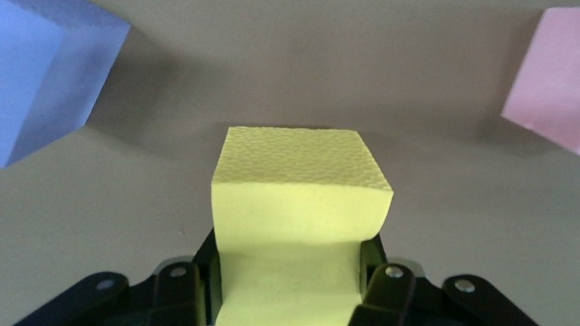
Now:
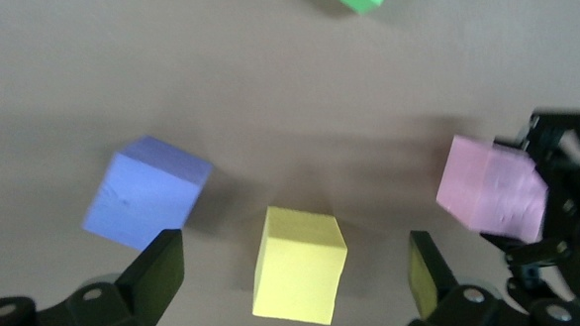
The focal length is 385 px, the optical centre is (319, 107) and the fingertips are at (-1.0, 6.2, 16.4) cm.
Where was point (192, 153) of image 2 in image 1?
[95, 1]
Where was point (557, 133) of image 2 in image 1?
out of view
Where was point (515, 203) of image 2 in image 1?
out of view
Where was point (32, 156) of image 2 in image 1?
out of view
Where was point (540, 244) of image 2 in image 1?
out of view
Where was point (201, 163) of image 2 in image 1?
[105, 16]
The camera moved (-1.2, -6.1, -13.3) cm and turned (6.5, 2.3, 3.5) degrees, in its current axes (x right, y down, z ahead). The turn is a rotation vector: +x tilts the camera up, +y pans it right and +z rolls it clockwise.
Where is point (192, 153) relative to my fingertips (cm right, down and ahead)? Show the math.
In image 1: (95, 1)
Lens distortion: small
Without the rotation = (95, 1) rotated by (-6.5, -2.3, -3.5) degrees = (74, 59)
Disparity in x = 74 - 192 = -118 px
Pixels from centre = 74 - 319 = -245 px
Depth = (focal length * move right - pixels from centre * move ahead) / disparity = (385 * (-1.2) - (-245) * (-13.3)) / (-118) = (-462 - 3258.5) / (-118) = -3720.5 / (-118) = 31.5 cm
Right of the camera = (x - centre x) * depth / focal length = (192 - 319) * 31.5 / 385 = -10.4 cm
Down from the camera = (y - centre y) * depth / focal length = (153 - 107) * 31.5 / 385 = 3.8 cm
Offset = (right, down, depth) - fingertips = (-10.4, 3.8, 31.5) - (-1.0, 6.2, 16.4) = (-9.4, -2.4, 15.1) cm
Between the fingers? no
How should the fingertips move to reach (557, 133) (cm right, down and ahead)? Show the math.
In image 1: out of view, so can't triangulate
Depth by eye ≈ 25.1 cm
Right of the camera ≈ 15.7 cm
Down from the camera ≈ 1.7 cm
Offset = (right, down, depth) - fingertips = (15.7, 1.7, 25.1) - (-1.0, 6.2, 16.4) = (16.7, -4.5, 8.7) cm
Between the fingers? no
